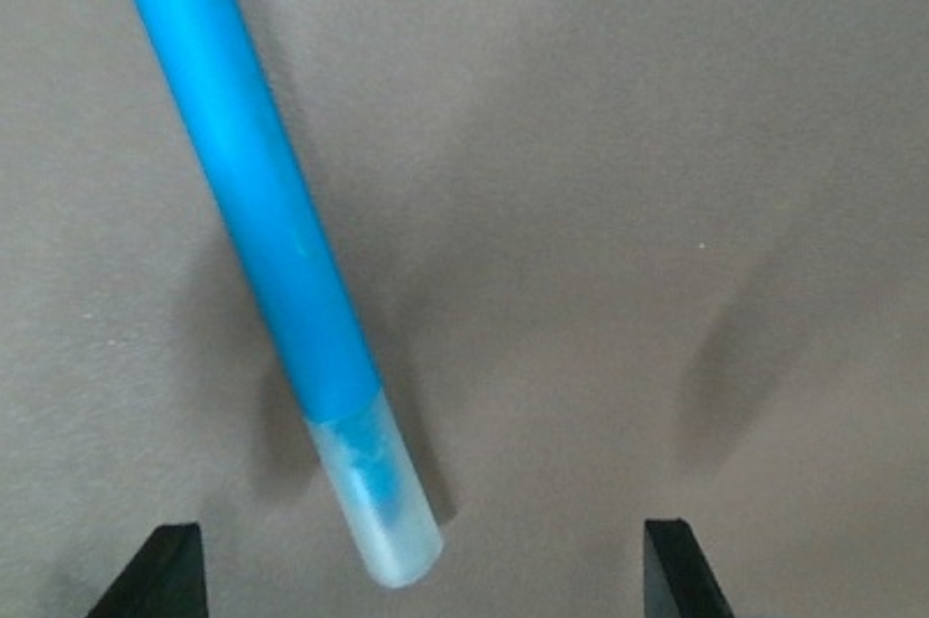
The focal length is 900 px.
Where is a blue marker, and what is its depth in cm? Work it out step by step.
Pixel: (258, 211)
Edge pixels: (232, 238), (313, 205)
Size in the image = √((313 - 232)² + (238 - 205)²) = 87 px
Actual size ≈ 1.5 cm
Depth = focal length × actual size / size in the image = 900 × 1.5 / 87 = 15.5 cm
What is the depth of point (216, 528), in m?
0.174
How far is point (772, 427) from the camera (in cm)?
17.8
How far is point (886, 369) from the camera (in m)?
0.177
